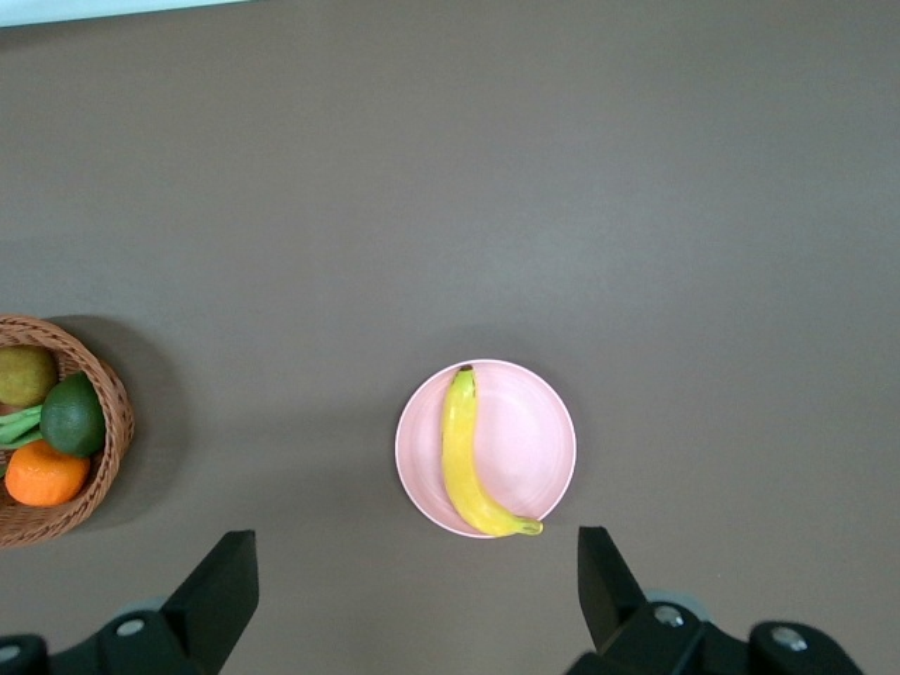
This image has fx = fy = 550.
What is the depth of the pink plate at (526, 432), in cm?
60.6
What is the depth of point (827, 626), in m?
0.612
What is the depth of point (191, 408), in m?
0.627
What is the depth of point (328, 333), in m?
0.619
